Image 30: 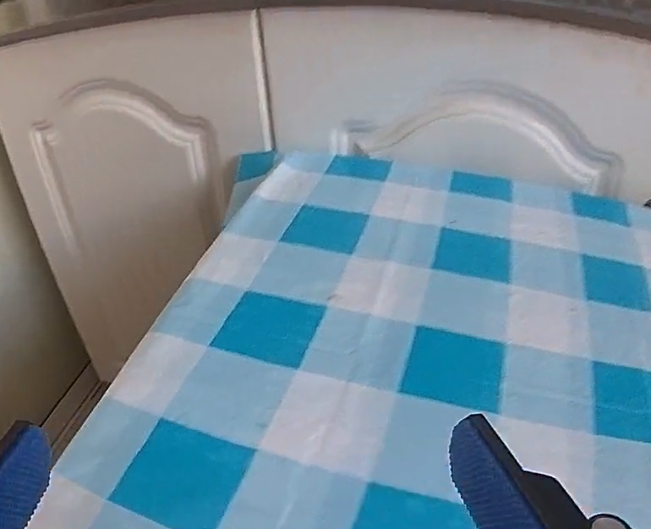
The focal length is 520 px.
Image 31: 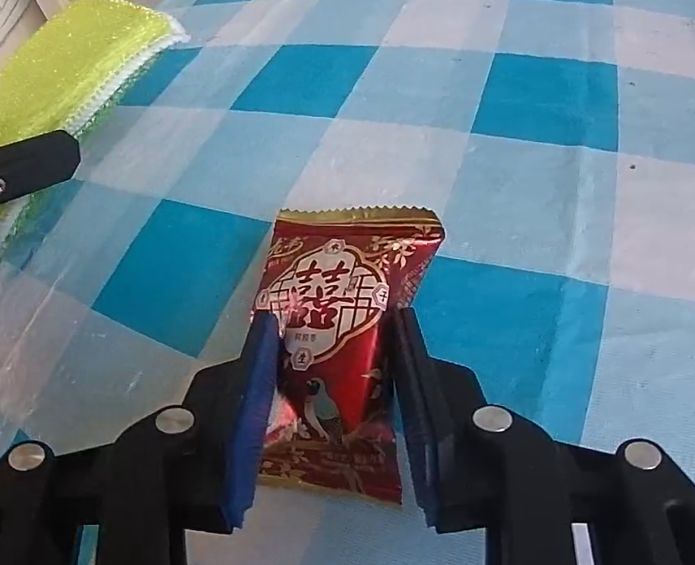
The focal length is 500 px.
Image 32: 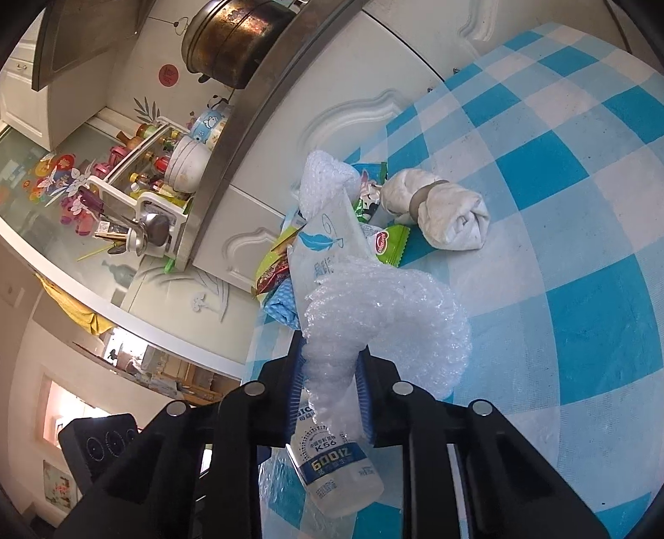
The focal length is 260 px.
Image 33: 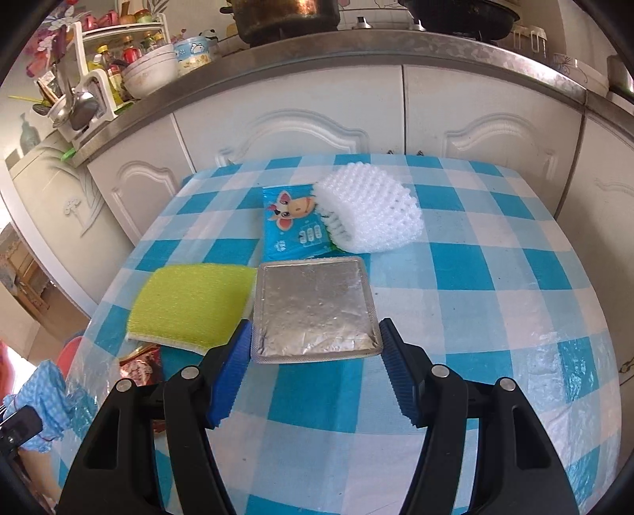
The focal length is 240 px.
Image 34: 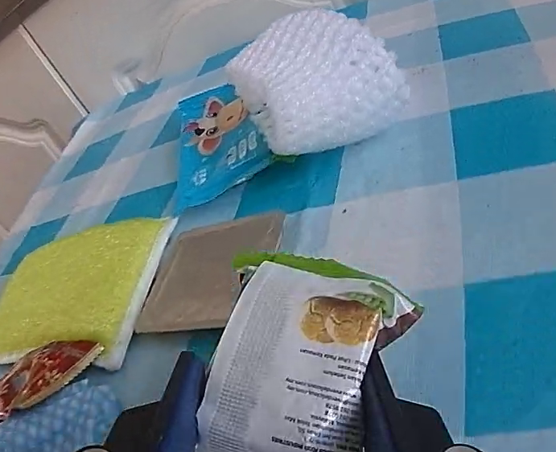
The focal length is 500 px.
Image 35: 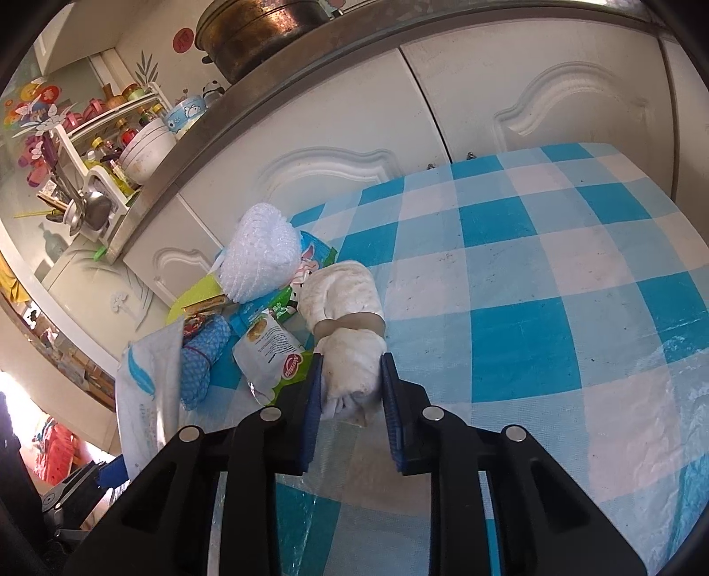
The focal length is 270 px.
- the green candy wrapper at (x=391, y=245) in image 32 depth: 195 mm.
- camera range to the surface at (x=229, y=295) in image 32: 906 mm.
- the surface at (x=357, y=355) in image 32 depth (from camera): 113 mm.
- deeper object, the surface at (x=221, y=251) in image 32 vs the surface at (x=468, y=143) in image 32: The surface at (x=221, y=251) in image 32.
